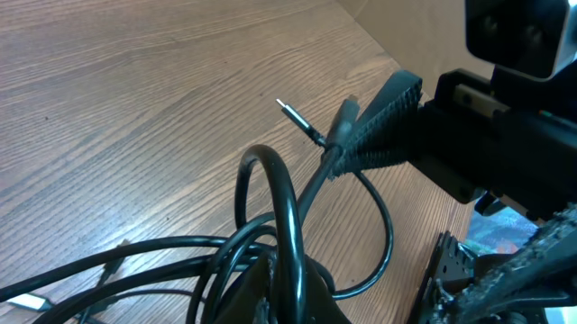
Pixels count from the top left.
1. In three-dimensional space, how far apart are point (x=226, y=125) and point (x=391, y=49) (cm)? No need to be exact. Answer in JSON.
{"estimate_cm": 61}
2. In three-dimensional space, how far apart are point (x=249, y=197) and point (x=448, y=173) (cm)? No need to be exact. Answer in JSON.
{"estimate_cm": 28}
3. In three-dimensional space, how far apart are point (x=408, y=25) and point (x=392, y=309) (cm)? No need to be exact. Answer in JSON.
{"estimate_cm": 71}
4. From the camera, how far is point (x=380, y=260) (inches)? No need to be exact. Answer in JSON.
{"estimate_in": 18}
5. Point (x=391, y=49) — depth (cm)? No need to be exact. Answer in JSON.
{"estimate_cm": 84}
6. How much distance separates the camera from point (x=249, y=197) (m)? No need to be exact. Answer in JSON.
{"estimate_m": 0.42}
